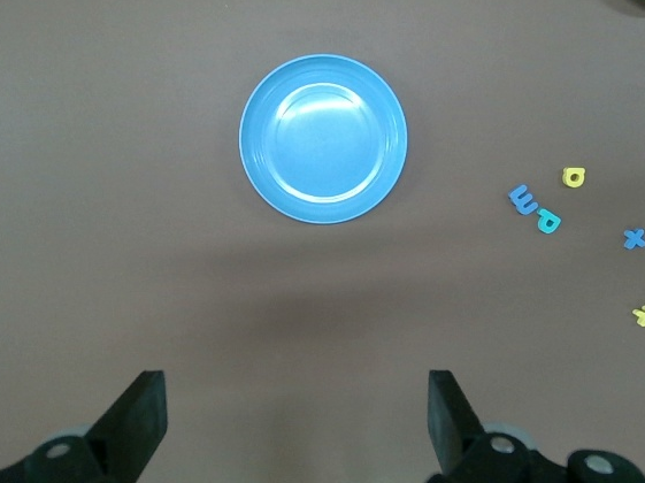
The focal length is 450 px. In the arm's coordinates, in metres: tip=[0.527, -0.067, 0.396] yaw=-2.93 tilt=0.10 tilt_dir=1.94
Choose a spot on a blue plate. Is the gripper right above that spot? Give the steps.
Blue plate: pixel (324, 131)
Where the gripper would land: (313, 204)
Offset right in the picture ≈ 0.016 m
Offset up in the picture ≈ 0.088 m
Picture right, in the arm's axes = (cos(yaw), sin(yaw)) = (cos(-2.93), sin(-2.93)) = (-0.978, -0.210)
Picture up, in the arm's axes = (-sin(yaw), cos(yaw)) = (0.210, -0.978)
Move = offset right × picture right + offset up × picture up = 0.016 × (-0.978, -0.210) + 0.088 × (0.210, -0.978) = (0.003, -0.089) m
Target = tip + move = (0.527, -0.067) + (0.003, -0.089) = (0.530, -0.156) m
Distance to move = √(0.003² + (-0.089)²) = 0.089 m
Lined up (within 0.02 m)? 0.089 ≥ 0.02, so no
